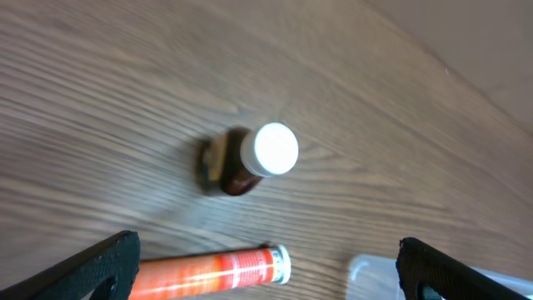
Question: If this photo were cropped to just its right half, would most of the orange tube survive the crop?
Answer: no

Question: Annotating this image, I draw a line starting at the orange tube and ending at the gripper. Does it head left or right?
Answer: right

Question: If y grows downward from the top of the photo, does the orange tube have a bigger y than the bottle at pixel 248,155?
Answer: yes

